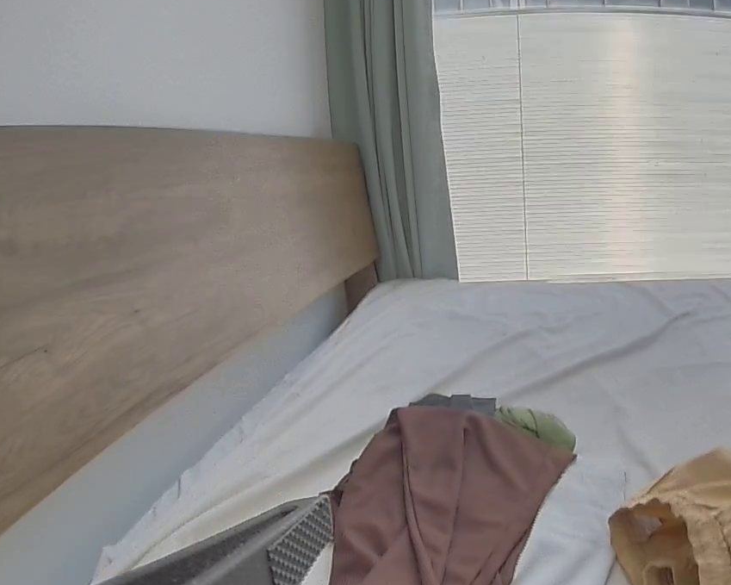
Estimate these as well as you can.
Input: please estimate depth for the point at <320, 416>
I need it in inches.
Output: 29.9
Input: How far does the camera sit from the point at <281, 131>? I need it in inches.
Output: 45.5
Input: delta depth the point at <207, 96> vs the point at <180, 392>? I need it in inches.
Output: 6.7
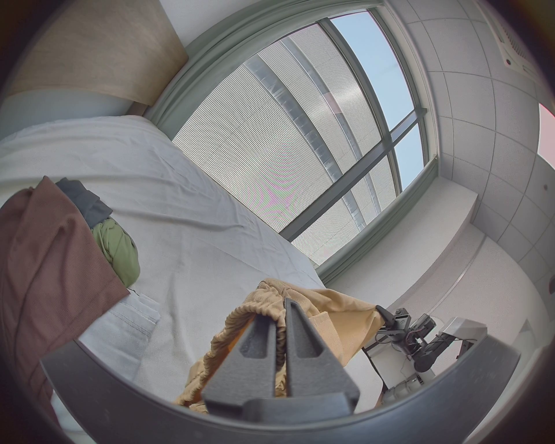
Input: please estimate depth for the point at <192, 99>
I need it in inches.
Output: 27.1
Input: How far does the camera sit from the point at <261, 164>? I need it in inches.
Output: 46.2
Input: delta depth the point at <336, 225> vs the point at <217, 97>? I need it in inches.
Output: 35.4
